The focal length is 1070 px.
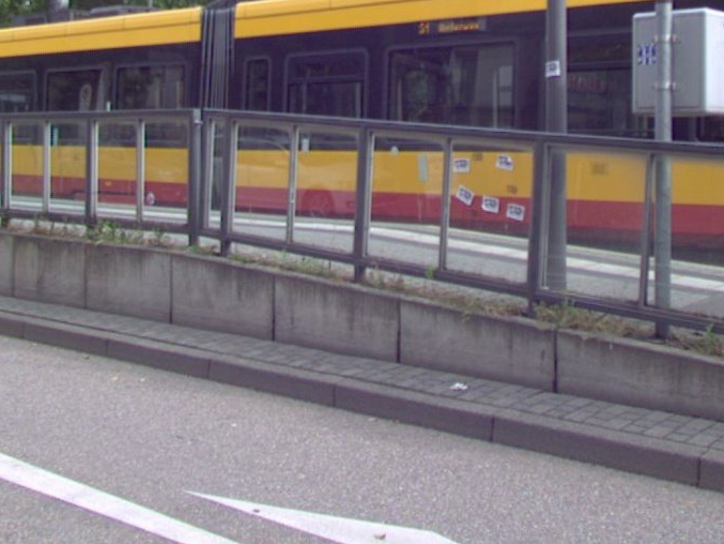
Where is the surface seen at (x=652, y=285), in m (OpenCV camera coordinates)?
(1.68, 0.07, 6.26)

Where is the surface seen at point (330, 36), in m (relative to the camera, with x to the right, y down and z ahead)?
(-0.41, -3.05, 14.06)

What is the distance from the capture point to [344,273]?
21.4 feet

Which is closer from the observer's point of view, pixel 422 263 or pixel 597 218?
pixel 422 263

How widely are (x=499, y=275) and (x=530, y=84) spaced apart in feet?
21.8

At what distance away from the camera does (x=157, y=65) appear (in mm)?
16361

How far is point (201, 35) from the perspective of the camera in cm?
1571

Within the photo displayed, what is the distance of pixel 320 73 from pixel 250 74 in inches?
94.1

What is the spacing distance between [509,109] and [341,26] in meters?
2.88

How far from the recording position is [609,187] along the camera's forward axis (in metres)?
11.6

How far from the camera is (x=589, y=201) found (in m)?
11.7

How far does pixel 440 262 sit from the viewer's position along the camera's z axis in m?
6.88

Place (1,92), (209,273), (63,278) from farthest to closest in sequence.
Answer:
1. (1,92)
2. (63,278)
3. (209,273)

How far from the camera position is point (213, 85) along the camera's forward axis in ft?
51.1

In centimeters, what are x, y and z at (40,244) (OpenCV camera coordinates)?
(-249, -20, 828)

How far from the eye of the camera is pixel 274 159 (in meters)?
14.8

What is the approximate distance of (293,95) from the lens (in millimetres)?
14567

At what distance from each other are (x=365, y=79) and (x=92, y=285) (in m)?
9.70

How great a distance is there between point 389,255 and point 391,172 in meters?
7.36

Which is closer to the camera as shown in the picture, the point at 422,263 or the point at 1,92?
the point at 422,263

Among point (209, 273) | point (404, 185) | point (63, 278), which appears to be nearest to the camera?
point (209, 273)

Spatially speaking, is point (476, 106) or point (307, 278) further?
point (476, 106)

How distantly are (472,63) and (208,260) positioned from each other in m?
9.47
